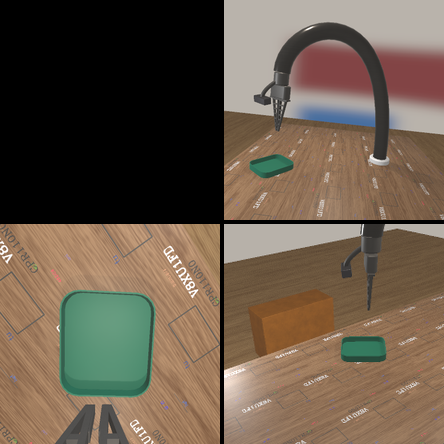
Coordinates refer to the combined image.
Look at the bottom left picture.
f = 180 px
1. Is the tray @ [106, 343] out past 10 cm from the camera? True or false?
True
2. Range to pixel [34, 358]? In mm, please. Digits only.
260
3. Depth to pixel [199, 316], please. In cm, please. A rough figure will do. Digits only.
25
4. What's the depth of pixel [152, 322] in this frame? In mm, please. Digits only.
235
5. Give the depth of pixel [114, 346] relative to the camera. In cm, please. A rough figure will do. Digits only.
25
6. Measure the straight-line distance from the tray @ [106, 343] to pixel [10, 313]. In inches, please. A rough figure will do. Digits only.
5
